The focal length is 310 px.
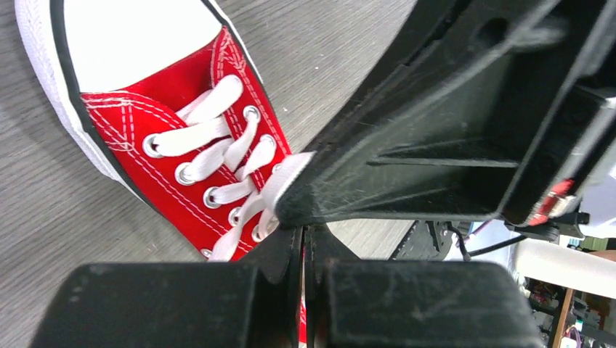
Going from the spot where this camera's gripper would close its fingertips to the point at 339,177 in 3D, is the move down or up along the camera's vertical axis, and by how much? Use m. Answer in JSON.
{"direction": "up", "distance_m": 0.018}

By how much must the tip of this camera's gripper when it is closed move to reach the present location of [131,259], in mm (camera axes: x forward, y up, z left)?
(14, -26, 89)

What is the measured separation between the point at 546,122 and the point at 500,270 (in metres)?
0.081

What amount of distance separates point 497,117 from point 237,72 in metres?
0.111

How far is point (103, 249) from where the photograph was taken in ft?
0.505

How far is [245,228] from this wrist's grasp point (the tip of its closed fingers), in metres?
0.027

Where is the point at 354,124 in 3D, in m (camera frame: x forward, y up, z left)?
(0.097, 0.016, -0.014)

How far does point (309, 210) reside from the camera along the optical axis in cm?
10.6

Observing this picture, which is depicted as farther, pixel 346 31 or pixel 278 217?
pixel 346 31

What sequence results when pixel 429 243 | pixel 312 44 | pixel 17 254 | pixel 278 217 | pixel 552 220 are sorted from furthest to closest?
pixel 429 243
pixel 552 220
pixel 312 44
pixel 17 254
pixel 278 217

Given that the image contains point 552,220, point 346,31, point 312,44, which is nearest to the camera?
point 312,44

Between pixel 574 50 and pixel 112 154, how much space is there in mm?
154

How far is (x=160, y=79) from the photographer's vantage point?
4.82 inches

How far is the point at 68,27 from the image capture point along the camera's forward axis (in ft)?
0.332

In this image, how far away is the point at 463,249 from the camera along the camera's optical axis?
393 mm

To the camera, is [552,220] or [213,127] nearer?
[213,127]

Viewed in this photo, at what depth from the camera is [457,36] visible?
0.085 metres

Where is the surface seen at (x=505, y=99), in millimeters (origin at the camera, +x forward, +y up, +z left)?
(100, 24, -64)

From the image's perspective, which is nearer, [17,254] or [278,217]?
[278,217]

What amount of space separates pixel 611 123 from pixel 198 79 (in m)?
0.146

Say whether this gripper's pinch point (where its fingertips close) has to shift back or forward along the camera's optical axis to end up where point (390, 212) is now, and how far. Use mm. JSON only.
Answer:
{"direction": "back", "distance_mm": 38}

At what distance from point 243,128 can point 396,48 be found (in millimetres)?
76

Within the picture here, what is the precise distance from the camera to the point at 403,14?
1.022 feet

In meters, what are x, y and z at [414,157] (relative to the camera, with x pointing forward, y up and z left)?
(0.100, 0.005, -0.034)

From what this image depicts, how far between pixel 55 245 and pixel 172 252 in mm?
54

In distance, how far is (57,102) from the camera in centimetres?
11.2

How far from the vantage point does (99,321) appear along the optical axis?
0.031 meters
